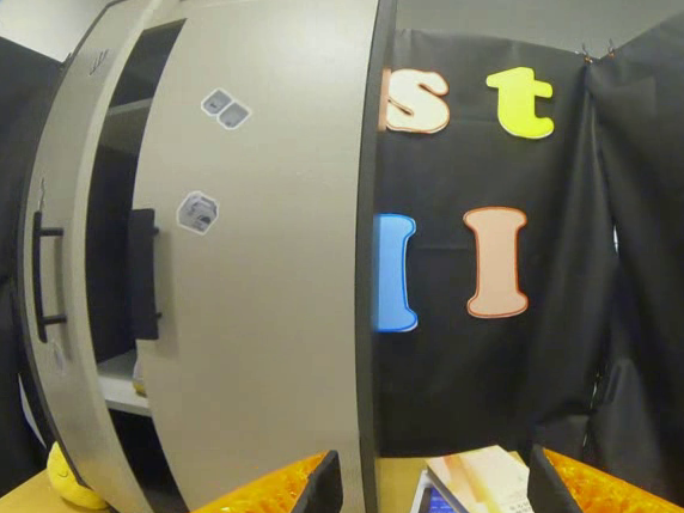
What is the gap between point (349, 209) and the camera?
362 millimetres

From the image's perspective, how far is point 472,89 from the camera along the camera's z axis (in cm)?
90.3

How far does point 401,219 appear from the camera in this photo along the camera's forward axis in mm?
822

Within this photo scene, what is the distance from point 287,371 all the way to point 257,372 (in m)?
0.031

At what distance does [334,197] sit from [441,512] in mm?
566

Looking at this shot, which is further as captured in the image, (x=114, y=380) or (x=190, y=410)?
(x=114, y=380)

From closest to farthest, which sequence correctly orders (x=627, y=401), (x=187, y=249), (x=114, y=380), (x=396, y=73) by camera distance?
(x=187, y=249)
(x=114, y=380)
(x=627, y=401)
(x=396, y=73)

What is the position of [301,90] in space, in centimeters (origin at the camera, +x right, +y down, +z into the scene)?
(-5.0, -19.2, 35.7)

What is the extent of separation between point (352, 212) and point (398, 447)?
753 millimetres

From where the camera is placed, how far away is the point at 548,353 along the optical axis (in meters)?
0.836

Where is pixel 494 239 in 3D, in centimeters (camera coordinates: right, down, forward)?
(35.9, -5.0, 85.4)

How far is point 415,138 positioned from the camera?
879 millimetres

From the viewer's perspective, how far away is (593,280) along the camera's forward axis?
0.800m

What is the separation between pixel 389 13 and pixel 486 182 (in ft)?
1.969

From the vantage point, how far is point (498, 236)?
856 mm

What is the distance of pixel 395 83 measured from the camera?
2.933 ft

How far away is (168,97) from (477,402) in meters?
0.940

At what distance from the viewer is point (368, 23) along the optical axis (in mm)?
360

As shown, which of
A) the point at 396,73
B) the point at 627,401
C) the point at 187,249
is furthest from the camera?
the point at 396,73

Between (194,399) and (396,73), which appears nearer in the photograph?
(194,399)

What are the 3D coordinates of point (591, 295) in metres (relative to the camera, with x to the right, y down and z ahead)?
(0.617, 0.102, 0.798)

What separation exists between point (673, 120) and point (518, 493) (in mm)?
902

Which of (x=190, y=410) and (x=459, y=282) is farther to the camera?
(x=459, y=282)
